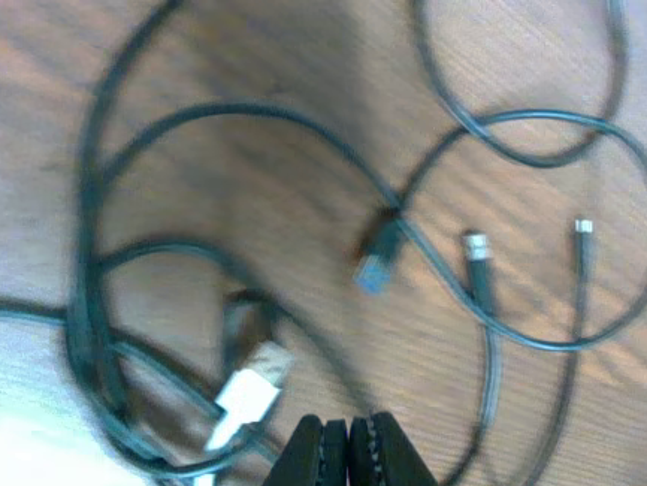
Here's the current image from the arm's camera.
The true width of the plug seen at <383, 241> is 1.7 centimetres.
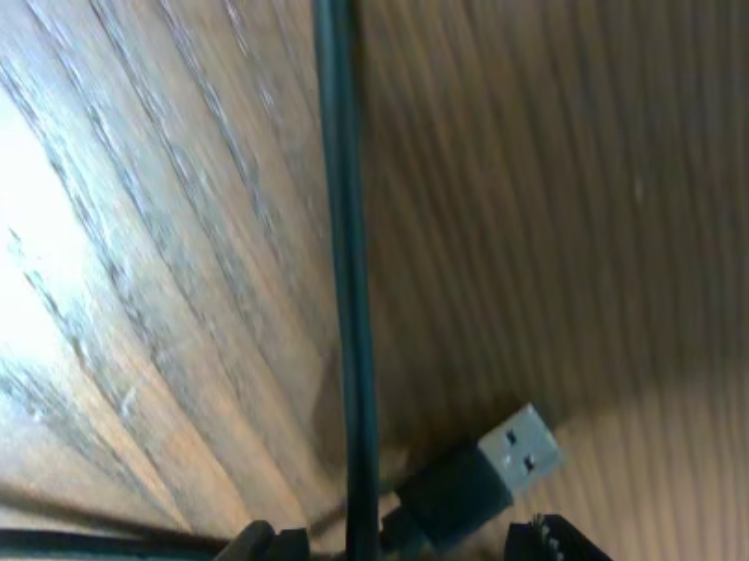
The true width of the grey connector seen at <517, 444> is 1.3 centimetres.
